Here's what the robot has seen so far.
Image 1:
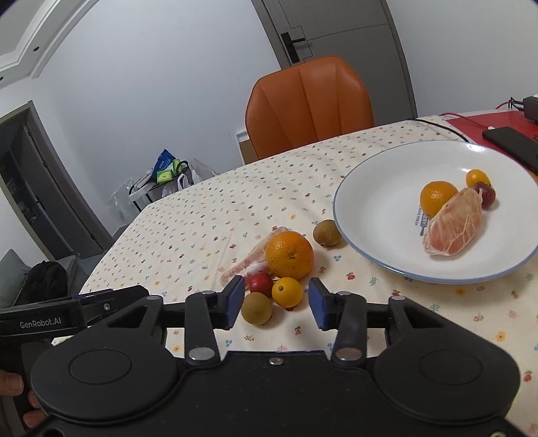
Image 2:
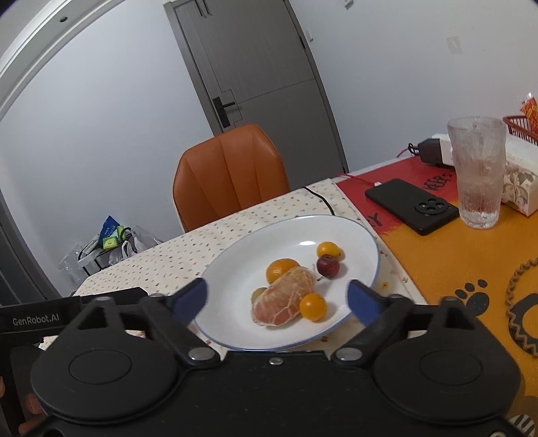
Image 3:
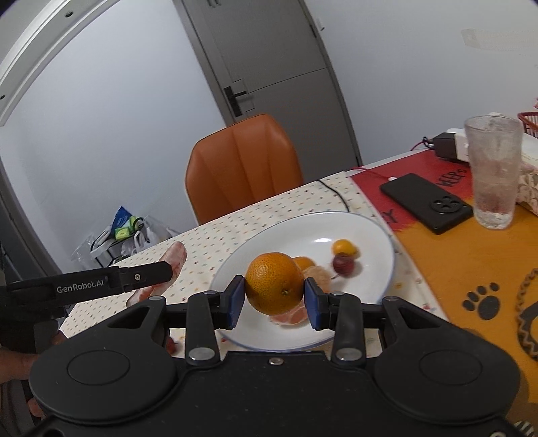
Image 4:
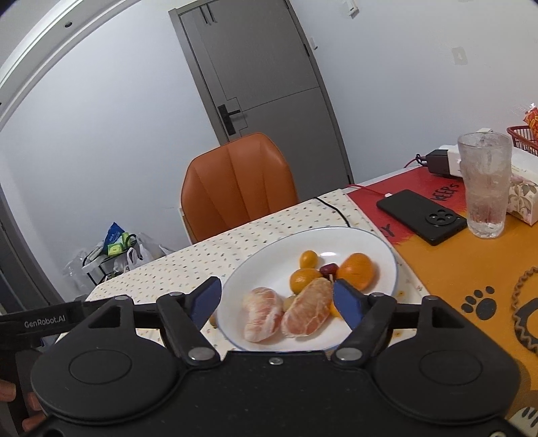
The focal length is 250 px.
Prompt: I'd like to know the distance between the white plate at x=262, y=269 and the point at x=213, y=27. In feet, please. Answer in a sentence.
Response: Taking depth into account, the white plate at x=262, y=269 and the point at x=213, y=27 are 6.3 feet apart.

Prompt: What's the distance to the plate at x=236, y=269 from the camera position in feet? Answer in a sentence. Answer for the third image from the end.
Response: The plate at x=236, y=269 lies at roughly 1.1 feet from the camera.

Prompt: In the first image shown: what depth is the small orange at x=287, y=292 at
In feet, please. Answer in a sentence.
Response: Relative to the camera, the small orange at x=287, y=292 sits at a depth of 0.6 feet.

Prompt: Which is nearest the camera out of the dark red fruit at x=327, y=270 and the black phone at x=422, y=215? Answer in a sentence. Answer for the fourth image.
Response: Depth-wise, of the dark red fruit at x=327, y=270 and the black phone at x=422, y=215, the nearer is the dark red fruit.

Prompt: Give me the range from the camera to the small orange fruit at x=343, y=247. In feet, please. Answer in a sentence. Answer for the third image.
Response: The small orange fruit at x=343, y=247 is at a depth of 0.9 feet.

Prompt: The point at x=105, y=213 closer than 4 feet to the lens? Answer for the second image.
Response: No.

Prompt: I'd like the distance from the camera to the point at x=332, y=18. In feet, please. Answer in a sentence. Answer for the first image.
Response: Relative to the camera, the point at x=332, y=18 sits at a depth of 4.1 feet.

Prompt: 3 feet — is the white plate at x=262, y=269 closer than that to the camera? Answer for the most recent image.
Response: Yes.

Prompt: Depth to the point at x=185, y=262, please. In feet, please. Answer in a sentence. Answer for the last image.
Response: The point at x=185, y=262 is at a depth of 1.7 feet.

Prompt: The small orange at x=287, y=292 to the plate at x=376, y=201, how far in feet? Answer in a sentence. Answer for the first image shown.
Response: The distance of the small orange at x=287, y=292 from the plate at x=376, y=201 is about 0.4 feet.

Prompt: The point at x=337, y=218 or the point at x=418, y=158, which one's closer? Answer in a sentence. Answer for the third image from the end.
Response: Between the point at x=418, y=158 and the point at x=337, y=218, the one more in the foreground is the point at x=337, y=218.

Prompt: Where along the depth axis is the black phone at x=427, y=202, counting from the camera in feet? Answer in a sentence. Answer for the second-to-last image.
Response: The camera sees the black phone at x=427, y=202 at a depth of 1.0 feet.

